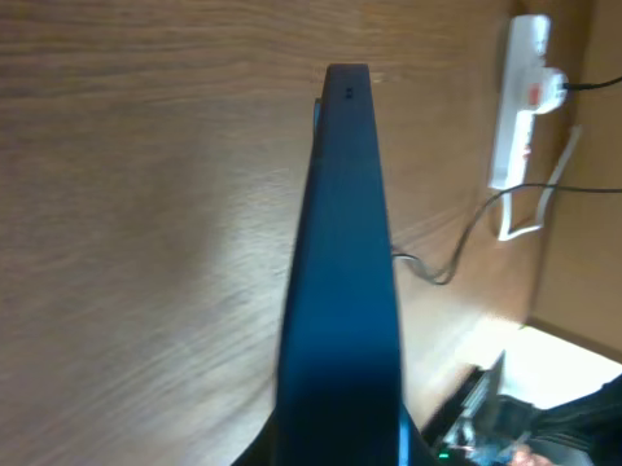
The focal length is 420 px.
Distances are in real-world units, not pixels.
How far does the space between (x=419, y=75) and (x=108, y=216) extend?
0.893 feet

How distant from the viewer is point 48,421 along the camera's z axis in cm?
20.3

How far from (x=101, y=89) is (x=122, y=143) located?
0.91 inches

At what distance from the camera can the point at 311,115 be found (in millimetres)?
276

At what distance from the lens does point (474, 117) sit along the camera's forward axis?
452 millimetres

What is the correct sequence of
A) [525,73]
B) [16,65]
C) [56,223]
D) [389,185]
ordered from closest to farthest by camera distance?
[16,65]
[56,223]
[389,185]
[525,73]

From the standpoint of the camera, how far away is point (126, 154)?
0.653 feet

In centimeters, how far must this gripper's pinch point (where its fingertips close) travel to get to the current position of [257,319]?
19.5

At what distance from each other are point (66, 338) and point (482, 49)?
1.445ft

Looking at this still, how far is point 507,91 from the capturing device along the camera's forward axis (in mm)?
488

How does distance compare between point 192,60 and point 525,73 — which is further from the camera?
point 525,73

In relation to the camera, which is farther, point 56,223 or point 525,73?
point 525,73

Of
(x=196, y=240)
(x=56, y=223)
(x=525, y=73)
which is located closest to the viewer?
(x=56, y=223)

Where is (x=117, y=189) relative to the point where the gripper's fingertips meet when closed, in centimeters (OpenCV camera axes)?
(-9.6, -5.4, 10.5)

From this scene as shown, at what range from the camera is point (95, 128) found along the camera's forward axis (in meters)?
0.187

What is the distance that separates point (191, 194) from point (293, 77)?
95 mm

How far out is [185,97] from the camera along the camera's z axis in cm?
21.2

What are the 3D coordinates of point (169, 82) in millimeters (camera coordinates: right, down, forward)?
(-66, -71, 204)

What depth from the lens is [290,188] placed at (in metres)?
0.276

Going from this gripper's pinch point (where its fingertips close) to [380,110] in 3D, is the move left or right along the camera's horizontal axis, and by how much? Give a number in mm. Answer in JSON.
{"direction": "right", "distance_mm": 46}

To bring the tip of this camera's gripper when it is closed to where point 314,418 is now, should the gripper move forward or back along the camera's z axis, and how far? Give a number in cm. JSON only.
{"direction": "back", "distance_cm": 4.0}

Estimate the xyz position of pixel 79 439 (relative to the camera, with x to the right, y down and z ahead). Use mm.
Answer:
(-112, 101, 216)

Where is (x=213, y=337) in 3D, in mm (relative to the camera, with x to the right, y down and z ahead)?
(-58, 63, 260)

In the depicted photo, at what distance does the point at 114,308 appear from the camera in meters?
0.213

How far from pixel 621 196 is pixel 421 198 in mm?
608

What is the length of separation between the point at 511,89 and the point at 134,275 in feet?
1.527
